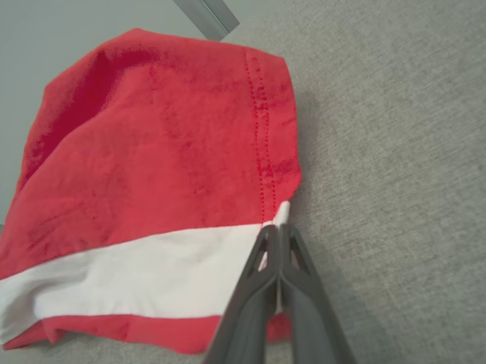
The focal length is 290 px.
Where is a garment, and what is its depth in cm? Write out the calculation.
Position in the image: (160, 170)
Edges: (109, 337), (200, 40)
Apparent span = √((200 - 109)² + (337 - 40)²) = 311 px
True span ≈ 15.3 cm
Distance from the camera = focal length · true span / apparent span = 290 · 15.3 / 311 = 14.3 cm
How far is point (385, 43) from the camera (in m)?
0.137
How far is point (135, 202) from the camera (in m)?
0.147
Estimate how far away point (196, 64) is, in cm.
13.6
